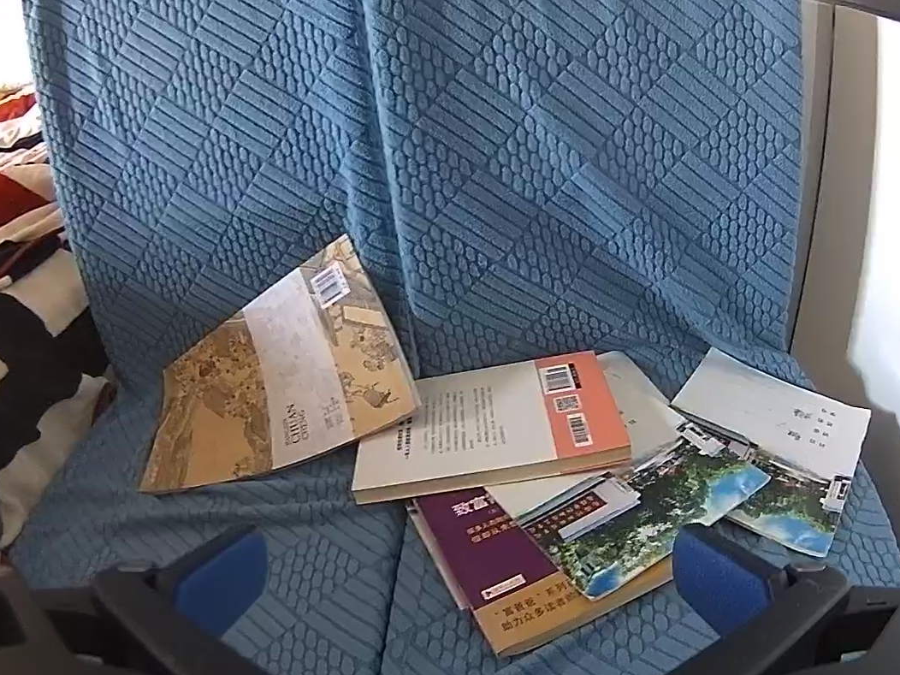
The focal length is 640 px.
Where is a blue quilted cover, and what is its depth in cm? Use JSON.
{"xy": [519, 70], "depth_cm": 43.6}
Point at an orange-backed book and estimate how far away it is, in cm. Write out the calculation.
Location: (543, 417)
Opposite edges: (360, 444), (616, 407)
Size in pixels = √((616 − 360)² + (444 − 407)²) = 259 px
Real size ≈ 20.2 cm
Depth = focal length × real size ÷ size in pixels = 640 × 20.2 ÷ 259 = 49.9 cm
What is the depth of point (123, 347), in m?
0.61
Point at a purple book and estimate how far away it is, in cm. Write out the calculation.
Location: (491, 557)
Opposite edges: (445, 566), (510, 518)
Size in pixels = √((510 − 445)² + (566 − 518)²) = 81 px
Real size ≈ 5.6 cm
Depth = focal length × real size ÷ size in pixels = 640 × 5.6 ÷ 81 = 44.2 cm
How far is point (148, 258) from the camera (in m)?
0.57
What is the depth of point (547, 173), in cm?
47.9
